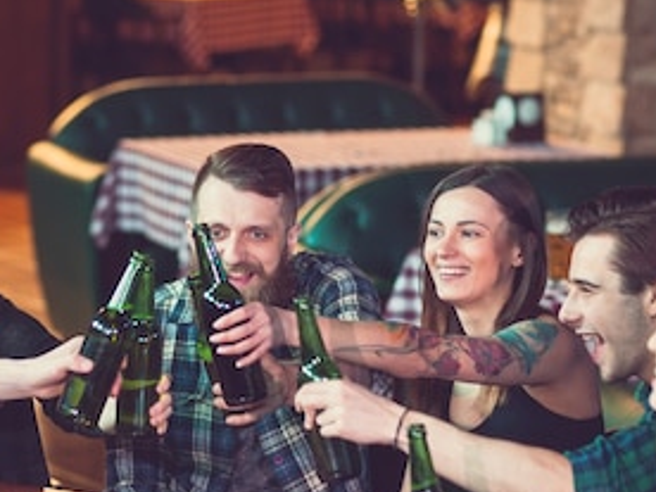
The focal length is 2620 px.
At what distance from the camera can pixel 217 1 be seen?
13.6 m

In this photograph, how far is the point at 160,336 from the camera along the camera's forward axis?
3985 millimetres

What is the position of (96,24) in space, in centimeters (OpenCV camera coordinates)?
(-124, -118, 1399)

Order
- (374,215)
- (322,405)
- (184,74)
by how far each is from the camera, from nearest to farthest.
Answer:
1. (322,405)
2. (374,215)
3. (184,74)

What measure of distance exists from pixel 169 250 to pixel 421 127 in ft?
4.00

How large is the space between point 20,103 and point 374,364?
940 cm

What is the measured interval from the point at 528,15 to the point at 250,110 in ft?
3.68

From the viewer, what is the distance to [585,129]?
844cm

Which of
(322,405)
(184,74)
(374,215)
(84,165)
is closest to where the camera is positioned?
(322,405)

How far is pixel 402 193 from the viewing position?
6.34m

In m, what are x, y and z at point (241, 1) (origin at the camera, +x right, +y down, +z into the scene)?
(-0.45, -1.28, 13.71)

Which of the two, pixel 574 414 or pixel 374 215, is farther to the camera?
pixel 374 215

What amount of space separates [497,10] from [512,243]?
5.12 meters

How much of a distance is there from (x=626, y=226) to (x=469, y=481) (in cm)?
52

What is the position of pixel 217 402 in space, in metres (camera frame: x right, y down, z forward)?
(-0.16, 0.23, 3.82)

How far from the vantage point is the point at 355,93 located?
8306 mm

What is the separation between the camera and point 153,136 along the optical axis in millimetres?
7911

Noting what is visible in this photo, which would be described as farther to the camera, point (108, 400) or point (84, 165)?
point (84, 165)

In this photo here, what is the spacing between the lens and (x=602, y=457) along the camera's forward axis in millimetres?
3392

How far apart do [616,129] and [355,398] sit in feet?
16.7

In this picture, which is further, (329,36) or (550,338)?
(329,36)

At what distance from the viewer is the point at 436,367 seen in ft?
12.0

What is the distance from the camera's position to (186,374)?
13.1 ft
